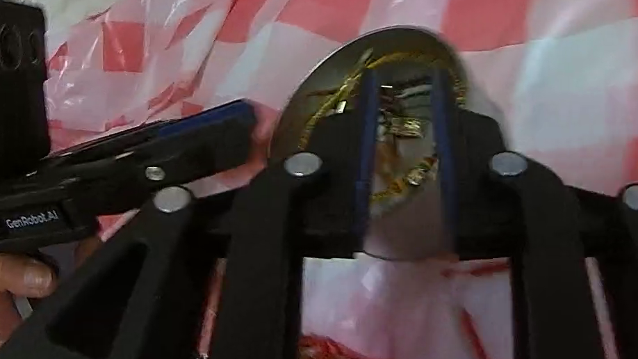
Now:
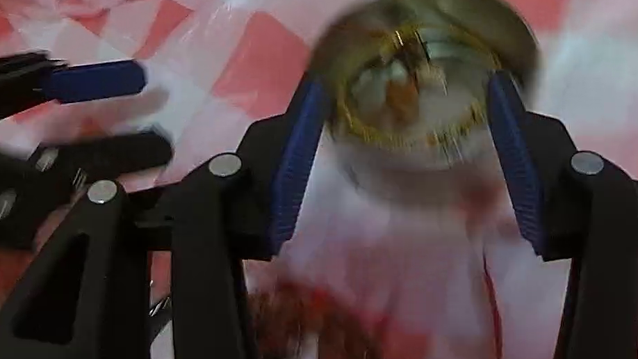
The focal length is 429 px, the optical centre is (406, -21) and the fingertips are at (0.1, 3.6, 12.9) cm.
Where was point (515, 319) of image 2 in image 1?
[501, 357]
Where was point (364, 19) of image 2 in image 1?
[322, 88]
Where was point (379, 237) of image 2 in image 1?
[375, 287]
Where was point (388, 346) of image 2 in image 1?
out of view
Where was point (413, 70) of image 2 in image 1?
[390, 124]
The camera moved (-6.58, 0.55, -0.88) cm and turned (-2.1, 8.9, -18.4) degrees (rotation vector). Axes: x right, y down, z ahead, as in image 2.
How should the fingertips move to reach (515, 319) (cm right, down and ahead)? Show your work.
Match in image 1: (501, 357)
Lens distortion: too large to triangulate
Depth by eye ≈ 11.9 cm
Right of the camera ≈ 4.1 cm
Down from the camera ≈ 12.7 cm
Offset = (right, down, depth) − fingertips = (4.1, 12.7, 11.9) − (0.1, 3.6, 12.9) = (4.0, 9.1, -1.0) cm
Between the fingers? no
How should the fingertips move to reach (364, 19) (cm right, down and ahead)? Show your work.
Match in image 1: (322, 88)
Lens distortion: small
With the camera's turn undone = (322, 88) rotated by (2.1, -8.9, 18.4) degrees = (223, 32)
Parallax in x = 223 − 364 = -141 px
Pixels from centre = 223 − 406 = -183 px
Depth = (focal length × move right − pixels from centre × move ahead) ÷ parallax = (429 × (-6.58) − (-183) × (-0.88)) ÷ (-141) = (-2822.82 − 161.04) ÷ (-141) = -2983.86 ÷ (-141) = 21.2 cm
Right of the camera = (x − centre x) × depth ÷ focal length = (364 − 406) × 21.2 ÷ 429 = -2.1 cm
Down from the camera = (y − centre y) × depth ÷ focal length = (19 − (-21)) × 21.2 ÷ 429 = 2.0 cm
Offset = (right, down, depth) − fingertips = (-2.1, 2.0, 21.2) − (0.1, 3.6, 12.9) = (-2.2, -1.6, 8.3) cm
Between the fingers? no
